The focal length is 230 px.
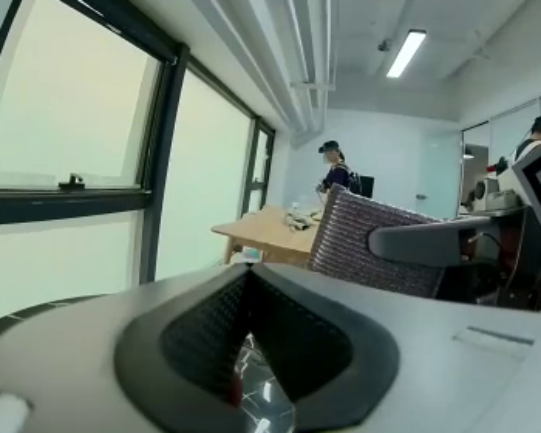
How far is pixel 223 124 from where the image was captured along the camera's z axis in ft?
6.390

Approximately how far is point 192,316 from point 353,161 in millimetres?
4510

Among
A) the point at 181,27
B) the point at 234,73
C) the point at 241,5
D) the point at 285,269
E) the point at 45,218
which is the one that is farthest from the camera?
the point at 234,73

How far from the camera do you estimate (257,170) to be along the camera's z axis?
3.243m

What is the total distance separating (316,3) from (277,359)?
52.26 inches

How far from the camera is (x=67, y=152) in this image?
0.702 metres

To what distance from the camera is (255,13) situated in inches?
38.82

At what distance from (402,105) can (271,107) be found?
3.322 meters

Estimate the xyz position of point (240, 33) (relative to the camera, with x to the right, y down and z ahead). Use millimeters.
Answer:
(-166, -1087, 1104)

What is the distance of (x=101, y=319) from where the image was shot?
2.45 inches

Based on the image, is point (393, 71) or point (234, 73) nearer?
point (234, 73)

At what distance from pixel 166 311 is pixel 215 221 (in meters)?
2.244

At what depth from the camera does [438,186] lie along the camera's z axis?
13.422 ft

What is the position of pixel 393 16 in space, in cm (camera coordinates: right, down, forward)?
(171.4, -246.0, 214.1)

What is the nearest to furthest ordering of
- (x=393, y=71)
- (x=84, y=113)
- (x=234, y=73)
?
(x=84, y=113)
(x=234, y=73)
(x=393, y=71)

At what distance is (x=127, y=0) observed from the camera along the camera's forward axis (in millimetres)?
589

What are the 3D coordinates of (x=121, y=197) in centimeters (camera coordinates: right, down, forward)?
(-69.4, -6.0, 97.5)

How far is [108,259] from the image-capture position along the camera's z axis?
105.6 cm

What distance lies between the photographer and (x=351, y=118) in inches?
161.26

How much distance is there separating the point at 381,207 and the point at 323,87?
6.751 ft

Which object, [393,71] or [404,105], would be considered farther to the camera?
[404,105]

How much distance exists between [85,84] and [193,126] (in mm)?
875

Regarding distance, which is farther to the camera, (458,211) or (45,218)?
(458,211)
